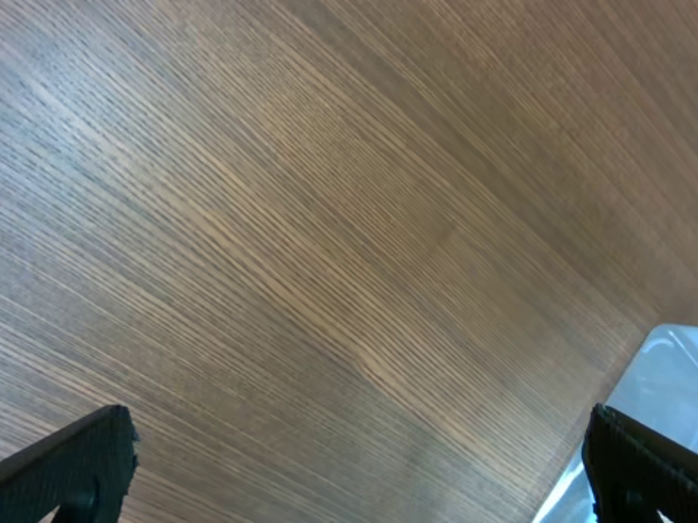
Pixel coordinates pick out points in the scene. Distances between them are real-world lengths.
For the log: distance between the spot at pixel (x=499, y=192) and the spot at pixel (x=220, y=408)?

approx 7.8 inches

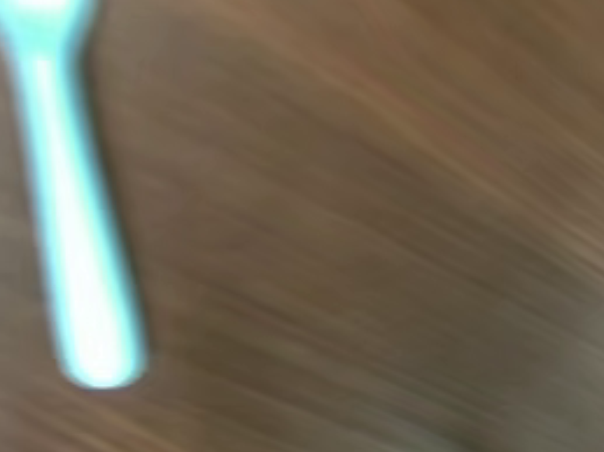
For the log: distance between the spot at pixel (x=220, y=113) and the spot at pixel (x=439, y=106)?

approx 2.6 inches

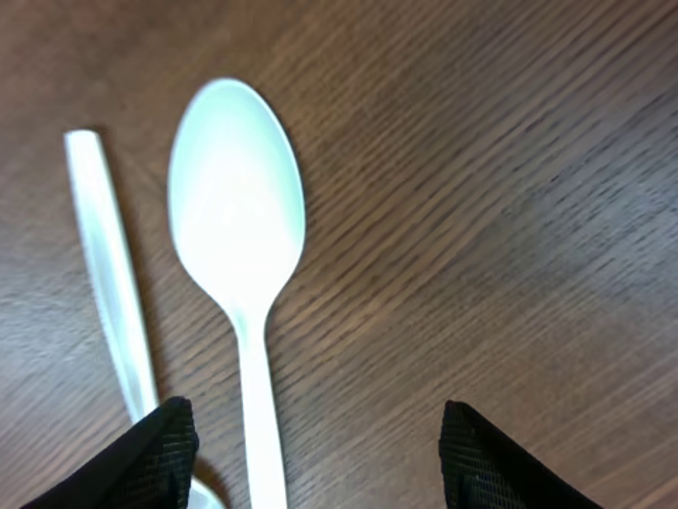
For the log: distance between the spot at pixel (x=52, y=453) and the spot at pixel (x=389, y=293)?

approx 4.9 inches

